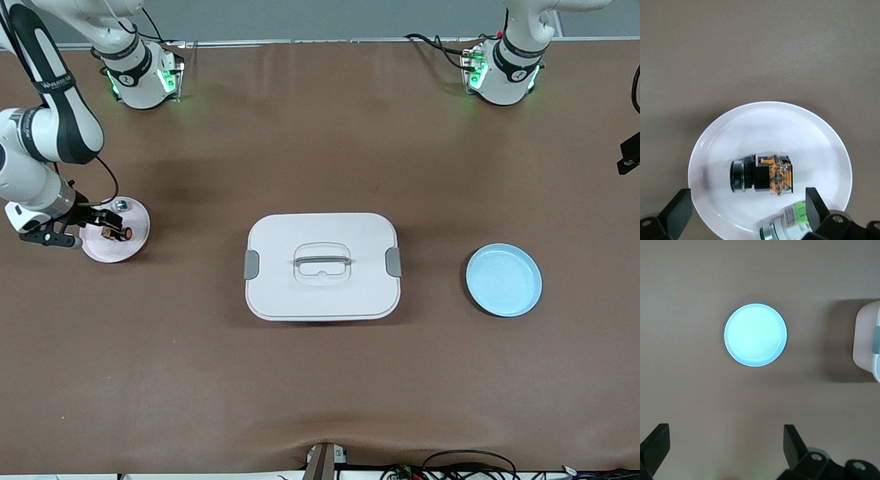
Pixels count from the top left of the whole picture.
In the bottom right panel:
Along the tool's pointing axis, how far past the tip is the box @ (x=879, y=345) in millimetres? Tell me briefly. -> The box @ (x=879, y=345) is 287 millimetres ahead.
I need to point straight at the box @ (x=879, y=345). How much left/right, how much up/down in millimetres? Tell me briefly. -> Move the gripper 334 millimetres to the right and 75 millimetres up.
